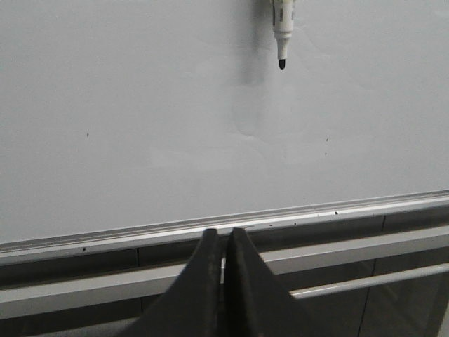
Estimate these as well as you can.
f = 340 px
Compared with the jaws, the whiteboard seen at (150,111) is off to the left.
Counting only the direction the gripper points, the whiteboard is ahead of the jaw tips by 17 centimeters.
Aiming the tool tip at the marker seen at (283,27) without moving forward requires 4 centimeters to the right and 7 centimeters up.
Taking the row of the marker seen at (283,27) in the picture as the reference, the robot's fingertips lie below it.
